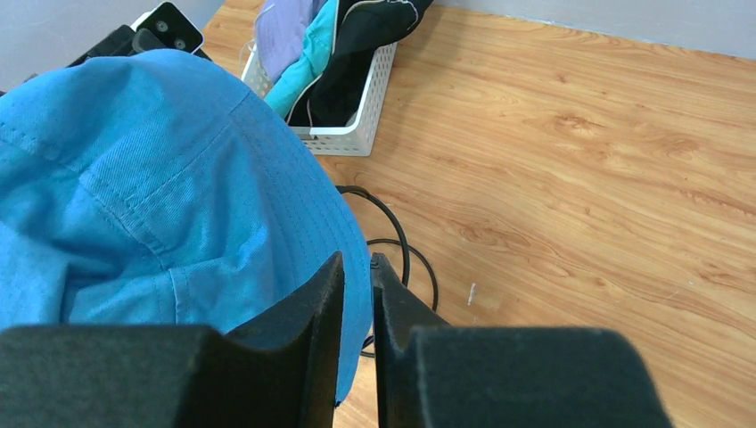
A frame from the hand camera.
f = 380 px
Q: If arms enter from the left and right edges of the photo and the nearer arm always does the grasp, should the right arm take the blue hat @ [176, 216]?
A: no
Q: Does the blue hat @ [176, 216] come after or before the image centre in a left-to-right scan?
A: before
